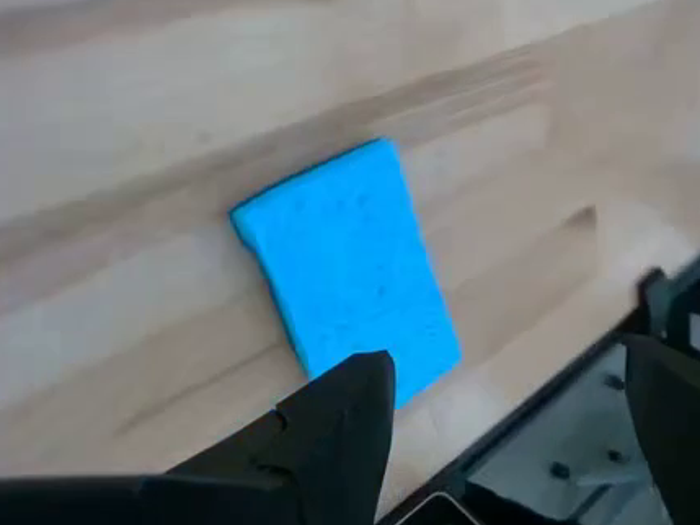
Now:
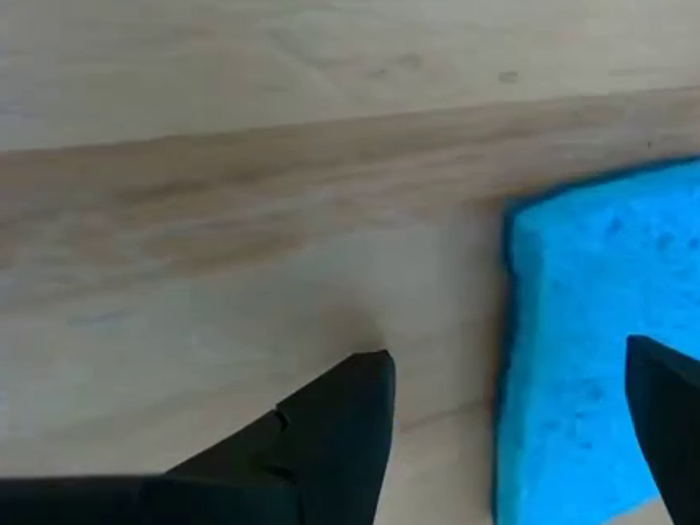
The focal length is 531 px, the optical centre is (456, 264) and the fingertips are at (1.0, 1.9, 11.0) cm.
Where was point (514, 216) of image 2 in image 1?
[235, 214]
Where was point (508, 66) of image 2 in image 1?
[203, 129]
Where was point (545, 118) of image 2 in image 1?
[241, 153]
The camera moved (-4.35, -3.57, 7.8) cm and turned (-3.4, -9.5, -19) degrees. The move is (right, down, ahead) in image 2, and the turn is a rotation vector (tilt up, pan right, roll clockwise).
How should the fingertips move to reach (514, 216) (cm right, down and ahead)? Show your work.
Match in image 1: (235, 214)
Lens distortion: small
Without the rotation = (235, 214) rotated by (3.4, 9.5, 19) degrees = (361, 133)
Disparity in x = 361 − 514 = -153 px
Pixels from centre = 361 − 456 = -95 px
Depth = (focal length × move right − pixels from centre × move ahead) ÷ disparity = (531 × (-4.35) − (-95) × 7.8) ÷ (-153) = (-2309.85 − (-741)) ÷ (-153) = -1568.85 ÷ (-153) = 10.3 cm
Right of the camera = (x − centre x) × depth ÷ focal length = (514 − 456) × 10.3 ÷ 531 = 1.1 cm
Down from the camera = (y − centre y) × depth ÷ focal length = (216 − 264) × 10.3 ÷ 531 = -0.9 cm
From the fingertips = (right, down, depth) − fingertips = (1.1, -0.9, 10.3) − (1.0, 1.9, 11.0) = (0.1, -2.8, -0.7) cm
Is that point where the fingertips would close? no
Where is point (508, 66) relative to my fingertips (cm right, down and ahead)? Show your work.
Match in image 1: (203, 129)
Lens distortion: small
Without the rotation = (203, 129) rotated by (3.4, 9.5, 19) degrees = (358, 45)
Disparity in x = 358 − 508 = -150 px
Pixels from centre = 358 − 456 = -98 px
Depth = (focal length × move right − pixels from centre × move ahead) ÷ disparity = (531 × (-4.35) − (-98) × 7.8) ÷ (-150) = (-2309.85 − (-764.4)) ÷ (-150) = -1545.45 ÷ (-150) = 10.3 cm
Right of the camera = (x − centre x) × depth ÷ focal length = (508 − 456) × 10.3 ÷ 531 = 1.0 cm
Down from the camera = (y − centre y) × depth ÷ focal length = (66 − 264) × 10.3 ÷ 531 = -3.8 cm
From the fingertips = (right, down, depth) − fingertips = (1.0, -3.8, 10.3) − (1.0, 1.9, 11.0) = (0.0, -5.7, -0.7) cm
Is that point where the fingertips would close? no
